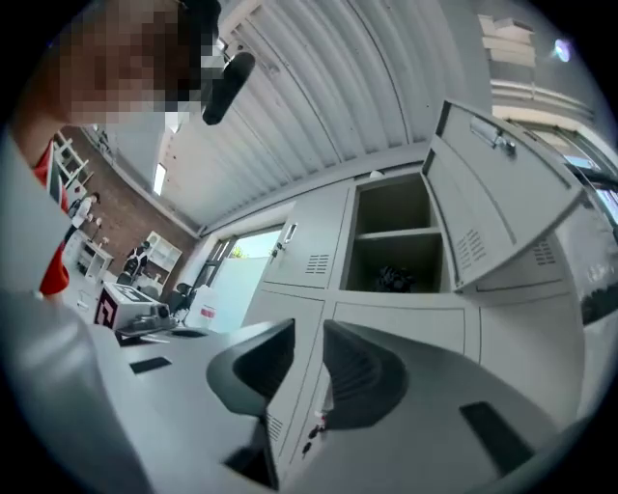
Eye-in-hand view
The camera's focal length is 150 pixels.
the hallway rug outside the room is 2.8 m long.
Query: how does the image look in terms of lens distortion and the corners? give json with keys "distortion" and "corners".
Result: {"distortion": "strong fisheye curve", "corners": "black"}
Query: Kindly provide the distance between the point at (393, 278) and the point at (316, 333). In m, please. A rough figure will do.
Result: 0.22 m
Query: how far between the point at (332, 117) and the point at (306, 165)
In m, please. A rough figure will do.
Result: 0.62 m
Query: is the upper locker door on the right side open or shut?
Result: it's open
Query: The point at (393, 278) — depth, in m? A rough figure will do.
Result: 0.32 m
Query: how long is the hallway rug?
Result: 2.8 m
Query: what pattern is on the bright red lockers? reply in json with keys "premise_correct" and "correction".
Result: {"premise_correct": false, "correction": "the lockers are plain light grey, not bright red"}
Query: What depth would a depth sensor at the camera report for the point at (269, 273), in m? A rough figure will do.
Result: 0.51 m
